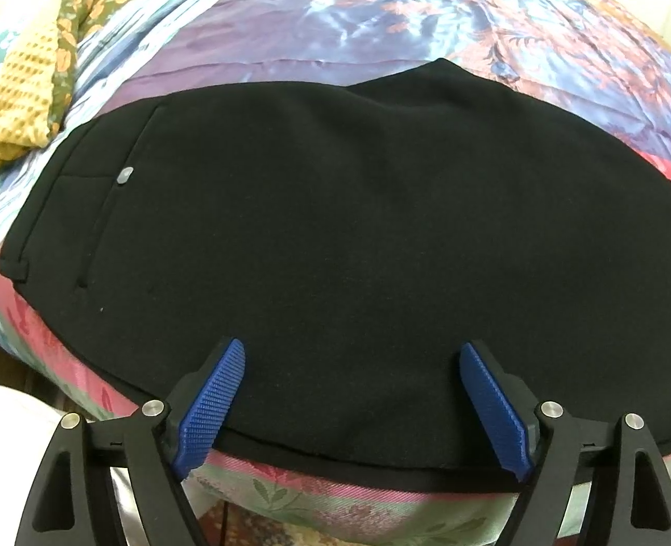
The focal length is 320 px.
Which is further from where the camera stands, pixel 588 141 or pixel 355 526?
pixel 588 141

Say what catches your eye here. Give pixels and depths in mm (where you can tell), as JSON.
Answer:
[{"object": "small grey pocket button", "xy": [125, 175], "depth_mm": 164}, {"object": "yellow waffle-knit cloth", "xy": [17, 111]}, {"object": "patterned satin quilt", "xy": [407, 18], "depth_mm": 292}, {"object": "black pants", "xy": [334, 226], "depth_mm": 134}]

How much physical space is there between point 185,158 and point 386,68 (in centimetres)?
19.7

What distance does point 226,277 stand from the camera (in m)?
0.128

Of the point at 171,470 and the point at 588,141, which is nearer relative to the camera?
the point at 171,470

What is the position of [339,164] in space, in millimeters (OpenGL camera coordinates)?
(2, 52, -148)

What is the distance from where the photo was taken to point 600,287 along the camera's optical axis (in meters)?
0.111

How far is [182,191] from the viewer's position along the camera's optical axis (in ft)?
0.496

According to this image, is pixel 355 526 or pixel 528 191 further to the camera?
pixel 528 191

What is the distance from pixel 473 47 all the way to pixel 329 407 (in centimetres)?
36.4

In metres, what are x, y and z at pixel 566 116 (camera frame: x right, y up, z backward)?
(0.159, 0.107, -0.156)

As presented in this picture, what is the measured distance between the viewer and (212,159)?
0.511 ft

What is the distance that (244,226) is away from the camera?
137mm

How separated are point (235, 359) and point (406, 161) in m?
0.121

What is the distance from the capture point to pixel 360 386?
106mm

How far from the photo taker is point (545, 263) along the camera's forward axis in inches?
4.69

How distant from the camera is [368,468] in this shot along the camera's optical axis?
0.095 meters

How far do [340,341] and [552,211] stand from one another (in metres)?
0.123
